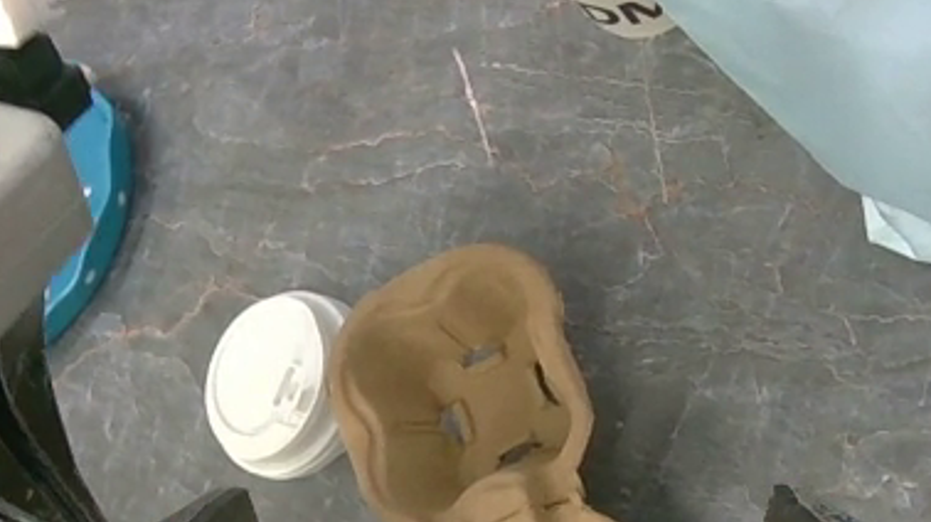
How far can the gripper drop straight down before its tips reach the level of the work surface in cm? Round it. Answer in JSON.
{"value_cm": 21}
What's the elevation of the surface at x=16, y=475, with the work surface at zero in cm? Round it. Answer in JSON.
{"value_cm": 19}
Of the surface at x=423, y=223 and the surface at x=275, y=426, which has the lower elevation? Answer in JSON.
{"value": "surface at x=423, y=223"}
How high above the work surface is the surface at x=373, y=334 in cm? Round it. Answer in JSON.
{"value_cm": 4}
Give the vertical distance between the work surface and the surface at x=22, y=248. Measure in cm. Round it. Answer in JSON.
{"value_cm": 25}
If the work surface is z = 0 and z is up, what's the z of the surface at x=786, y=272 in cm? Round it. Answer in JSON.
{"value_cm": 0}
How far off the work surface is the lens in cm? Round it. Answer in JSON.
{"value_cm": 34}
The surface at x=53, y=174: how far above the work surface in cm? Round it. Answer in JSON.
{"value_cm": 25}
